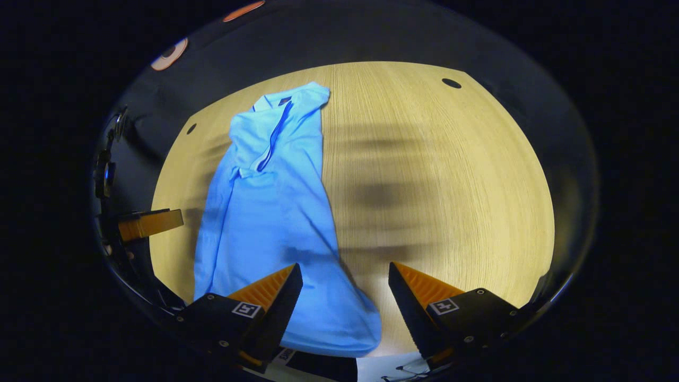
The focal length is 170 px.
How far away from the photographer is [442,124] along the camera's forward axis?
230 millimetres

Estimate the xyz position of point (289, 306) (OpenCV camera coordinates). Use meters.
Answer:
(-0.039, 0.095, 0.098)

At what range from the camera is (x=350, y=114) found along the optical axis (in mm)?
265

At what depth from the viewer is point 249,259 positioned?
0.19m

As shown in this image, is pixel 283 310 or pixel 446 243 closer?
pixel 283 310

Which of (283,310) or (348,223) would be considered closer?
(283,310)

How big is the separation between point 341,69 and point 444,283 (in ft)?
1.79

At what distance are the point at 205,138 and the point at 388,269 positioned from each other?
55.2 cm

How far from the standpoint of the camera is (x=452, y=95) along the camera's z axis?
25.9 cm

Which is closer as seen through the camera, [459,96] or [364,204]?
[364,204]

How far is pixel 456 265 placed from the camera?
15.3cm

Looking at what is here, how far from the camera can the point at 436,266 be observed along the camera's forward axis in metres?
0.16

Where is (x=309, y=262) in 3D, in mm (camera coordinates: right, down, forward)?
(-35, 87, 178)

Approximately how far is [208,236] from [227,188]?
99 mm

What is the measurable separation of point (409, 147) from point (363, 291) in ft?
0.73

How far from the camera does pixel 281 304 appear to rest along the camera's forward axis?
0.09 m

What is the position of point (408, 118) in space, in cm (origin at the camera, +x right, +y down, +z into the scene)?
(11.5, -14.8, 24.4)

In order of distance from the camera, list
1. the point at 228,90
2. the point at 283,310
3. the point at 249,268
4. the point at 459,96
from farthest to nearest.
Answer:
the point at 228,90
the point at 459,96
the point at 249,268
the point at 283,310

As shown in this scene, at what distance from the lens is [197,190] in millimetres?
268

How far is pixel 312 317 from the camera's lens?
15.4 cm

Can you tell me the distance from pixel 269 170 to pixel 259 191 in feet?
0.13

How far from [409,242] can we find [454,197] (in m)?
0.09

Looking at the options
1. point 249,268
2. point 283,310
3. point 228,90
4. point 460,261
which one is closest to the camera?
point 283,310
